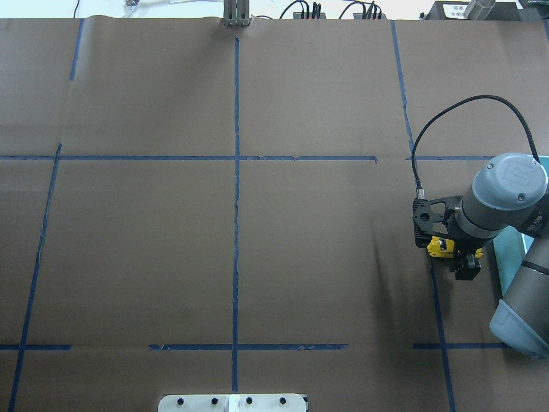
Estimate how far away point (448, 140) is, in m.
0.919
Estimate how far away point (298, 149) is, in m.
0.904
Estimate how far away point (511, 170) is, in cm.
51.1
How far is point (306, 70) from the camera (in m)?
0.984
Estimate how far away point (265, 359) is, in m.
0.748
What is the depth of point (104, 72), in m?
0.976
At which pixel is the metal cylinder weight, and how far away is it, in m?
(475, 10), 1.080 m
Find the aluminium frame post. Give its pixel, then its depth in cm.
(237, 12), 99.1 cm
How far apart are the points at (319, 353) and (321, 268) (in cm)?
16.3
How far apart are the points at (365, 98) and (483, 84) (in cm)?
29.7
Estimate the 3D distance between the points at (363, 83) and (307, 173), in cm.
28.3
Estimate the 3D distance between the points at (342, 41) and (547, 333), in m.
0.791
